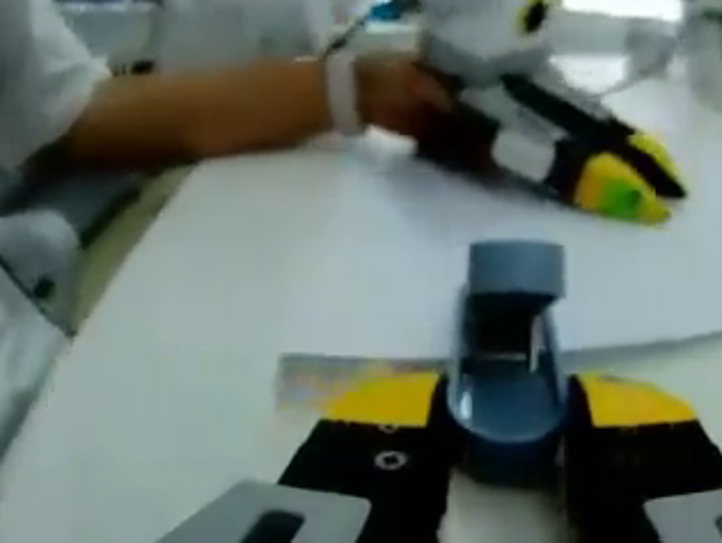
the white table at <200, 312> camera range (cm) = 18
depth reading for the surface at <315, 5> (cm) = 378
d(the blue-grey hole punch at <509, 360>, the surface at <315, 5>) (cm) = 434
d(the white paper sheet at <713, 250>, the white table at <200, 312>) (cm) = 23
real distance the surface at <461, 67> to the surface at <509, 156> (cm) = 6
